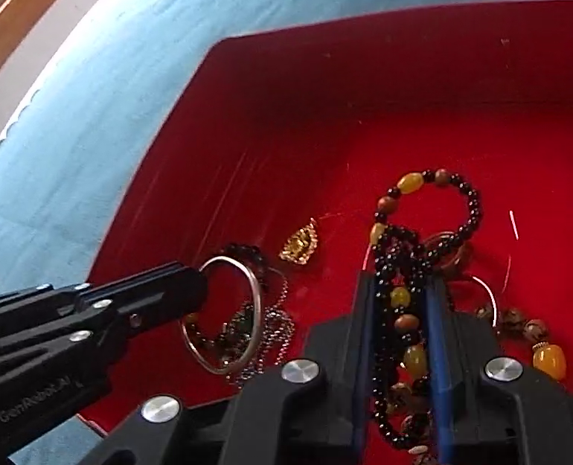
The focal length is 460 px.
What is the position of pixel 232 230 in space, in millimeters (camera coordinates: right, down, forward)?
(-33, -1, 282)

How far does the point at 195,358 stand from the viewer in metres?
0.250

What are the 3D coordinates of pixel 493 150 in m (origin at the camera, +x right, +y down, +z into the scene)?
(0.104, -0.041, 0.213)

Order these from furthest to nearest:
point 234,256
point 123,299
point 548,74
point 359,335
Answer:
point 234,256 > point 548,74 > point 123,299 > point 359,335

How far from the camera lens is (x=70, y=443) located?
0.902 ft

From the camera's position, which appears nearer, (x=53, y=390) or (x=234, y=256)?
(x=53, y=390)

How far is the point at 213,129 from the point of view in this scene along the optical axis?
0.282 meters

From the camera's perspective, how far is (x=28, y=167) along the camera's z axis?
0.533 m

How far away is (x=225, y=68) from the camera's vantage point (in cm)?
27.4

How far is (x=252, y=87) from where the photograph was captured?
28.8 centimetres

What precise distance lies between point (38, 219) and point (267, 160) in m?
0.302

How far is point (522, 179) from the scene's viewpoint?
19.8 centimetres

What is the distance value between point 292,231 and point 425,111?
0.333ft

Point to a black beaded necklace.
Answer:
(436, 201)

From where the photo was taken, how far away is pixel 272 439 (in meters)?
0.065

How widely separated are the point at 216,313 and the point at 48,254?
235mm

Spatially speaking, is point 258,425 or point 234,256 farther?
point 234,256

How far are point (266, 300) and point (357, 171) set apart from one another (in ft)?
0.288
